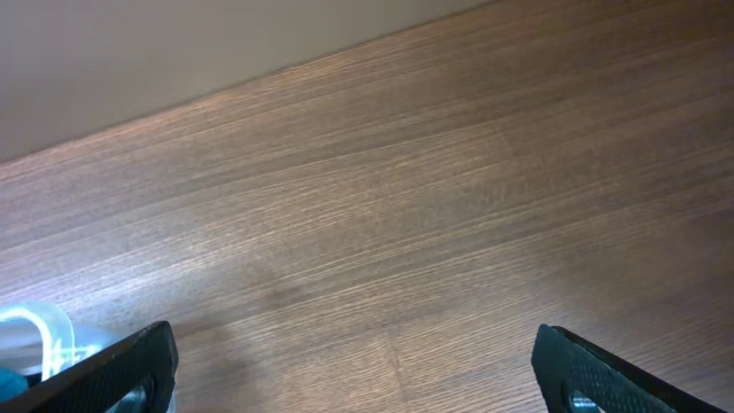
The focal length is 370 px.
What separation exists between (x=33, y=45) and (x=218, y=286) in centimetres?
23.7

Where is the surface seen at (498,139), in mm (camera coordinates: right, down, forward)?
(132, -64, 363)

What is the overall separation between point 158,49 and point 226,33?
61mm

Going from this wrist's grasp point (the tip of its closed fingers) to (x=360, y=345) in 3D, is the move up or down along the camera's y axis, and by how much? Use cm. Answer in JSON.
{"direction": "down", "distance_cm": 8.3}

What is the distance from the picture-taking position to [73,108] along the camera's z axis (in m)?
0.354

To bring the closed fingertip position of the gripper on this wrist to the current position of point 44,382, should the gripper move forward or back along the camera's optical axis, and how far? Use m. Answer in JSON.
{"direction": "back", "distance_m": 0.034}

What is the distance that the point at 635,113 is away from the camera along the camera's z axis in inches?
14.36

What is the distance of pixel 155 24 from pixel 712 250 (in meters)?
0.512

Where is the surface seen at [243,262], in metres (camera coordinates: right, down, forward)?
(-0.109, 0.052, 0.338)

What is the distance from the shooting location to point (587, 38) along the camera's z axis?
39.6 centimetres

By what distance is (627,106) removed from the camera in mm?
368

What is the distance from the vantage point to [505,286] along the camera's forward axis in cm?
31.9

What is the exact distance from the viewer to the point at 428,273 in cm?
32.6

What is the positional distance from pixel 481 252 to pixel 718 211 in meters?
0.217

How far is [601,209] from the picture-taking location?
336 millimetres

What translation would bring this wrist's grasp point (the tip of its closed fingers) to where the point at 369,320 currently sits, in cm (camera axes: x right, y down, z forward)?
(0.6, 6.3, 22.2)

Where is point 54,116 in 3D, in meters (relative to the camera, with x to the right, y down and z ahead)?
(-0.298, -0.085, 0.355)

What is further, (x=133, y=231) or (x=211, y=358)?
(x=133, y=231)

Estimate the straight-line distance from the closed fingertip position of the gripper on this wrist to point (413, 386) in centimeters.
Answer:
23.5

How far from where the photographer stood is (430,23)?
41.2cm

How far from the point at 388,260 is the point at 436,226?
5.4 centimetres

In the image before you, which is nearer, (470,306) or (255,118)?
(470,306)

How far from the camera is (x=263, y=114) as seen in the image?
386mm

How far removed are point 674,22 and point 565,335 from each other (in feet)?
1.581

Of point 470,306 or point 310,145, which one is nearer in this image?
point 470,306
